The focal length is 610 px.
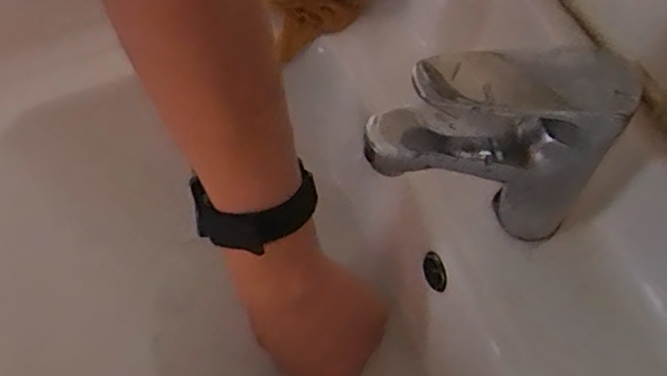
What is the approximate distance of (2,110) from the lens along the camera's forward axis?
0.46m

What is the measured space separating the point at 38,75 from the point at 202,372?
0.26 m

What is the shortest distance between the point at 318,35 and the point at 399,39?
6.7 centimetres

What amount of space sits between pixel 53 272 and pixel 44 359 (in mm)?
63

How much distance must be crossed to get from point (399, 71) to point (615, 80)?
8.42 inches

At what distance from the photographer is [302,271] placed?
1.211ft

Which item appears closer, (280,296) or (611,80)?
(611,80)

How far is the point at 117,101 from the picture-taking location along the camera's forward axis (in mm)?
493

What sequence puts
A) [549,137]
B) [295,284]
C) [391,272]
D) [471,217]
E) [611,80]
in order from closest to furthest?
[611,80] → [549,137] → [295,284] → [471,217] → [391,272]

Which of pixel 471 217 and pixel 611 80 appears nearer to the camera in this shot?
pixel 611 80

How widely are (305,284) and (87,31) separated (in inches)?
10.87

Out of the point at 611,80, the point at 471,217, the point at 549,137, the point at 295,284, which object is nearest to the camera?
the point at 611,80

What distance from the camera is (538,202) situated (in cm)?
36.4

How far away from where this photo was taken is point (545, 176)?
0.33m

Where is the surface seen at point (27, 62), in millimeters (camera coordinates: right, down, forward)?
(-235, -96, 466)

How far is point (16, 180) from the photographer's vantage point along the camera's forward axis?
45.2cm

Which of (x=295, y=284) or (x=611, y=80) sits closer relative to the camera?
(x=611, y=80)

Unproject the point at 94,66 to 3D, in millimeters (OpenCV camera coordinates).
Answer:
(-190, -97, 483)

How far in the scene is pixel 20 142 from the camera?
45.7 cm

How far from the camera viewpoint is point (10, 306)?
0.43 m

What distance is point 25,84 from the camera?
0.47 m

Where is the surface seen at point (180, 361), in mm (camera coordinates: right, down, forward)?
(-118, 134, 468)

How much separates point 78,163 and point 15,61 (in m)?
0.09
